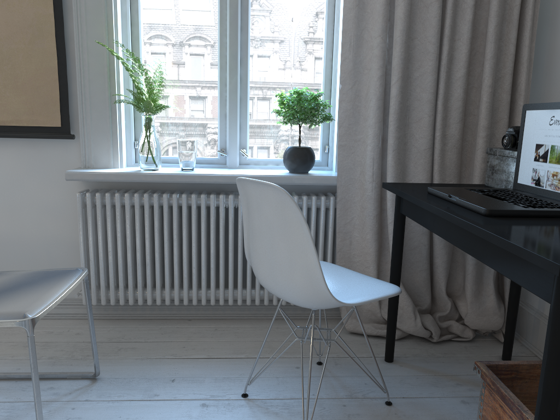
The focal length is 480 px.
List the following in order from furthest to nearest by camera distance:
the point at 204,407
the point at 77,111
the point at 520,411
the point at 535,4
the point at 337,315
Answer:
the point at 337,315 > the point at 77,111 > the point at 535,4 > the point at 204,407 > the point at 520,411

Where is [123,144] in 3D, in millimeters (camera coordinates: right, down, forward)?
(-754, -360, 2334)

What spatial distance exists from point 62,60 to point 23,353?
1298mm

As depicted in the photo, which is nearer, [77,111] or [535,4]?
[535,4]

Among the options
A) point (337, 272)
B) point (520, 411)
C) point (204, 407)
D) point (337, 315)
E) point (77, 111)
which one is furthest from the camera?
point (337, 315)

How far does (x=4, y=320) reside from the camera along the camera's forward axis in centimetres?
129

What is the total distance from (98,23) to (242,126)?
0.80 meters

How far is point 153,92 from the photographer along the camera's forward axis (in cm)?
221

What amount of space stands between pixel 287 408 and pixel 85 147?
1497mm

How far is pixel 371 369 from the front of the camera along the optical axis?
6.55ft

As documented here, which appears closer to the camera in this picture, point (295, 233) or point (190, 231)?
point (295, 233)

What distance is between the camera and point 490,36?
6.70 ft

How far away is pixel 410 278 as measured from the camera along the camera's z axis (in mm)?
2236

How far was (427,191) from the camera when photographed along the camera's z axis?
5.76 feet

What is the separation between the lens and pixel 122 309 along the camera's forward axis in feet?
8.03

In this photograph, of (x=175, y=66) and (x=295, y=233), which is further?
(x=175, y=66)

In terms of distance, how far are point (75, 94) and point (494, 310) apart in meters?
2.16

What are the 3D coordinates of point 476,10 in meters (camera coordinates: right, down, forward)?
(0.86, -0.91, 2.12)

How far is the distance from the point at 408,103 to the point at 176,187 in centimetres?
115

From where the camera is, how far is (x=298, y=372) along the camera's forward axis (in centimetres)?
196

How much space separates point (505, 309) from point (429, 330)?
36cm

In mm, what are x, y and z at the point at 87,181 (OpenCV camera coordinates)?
(-929, -179, 2343)

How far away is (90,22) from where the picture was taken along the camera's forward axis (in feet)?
7.17
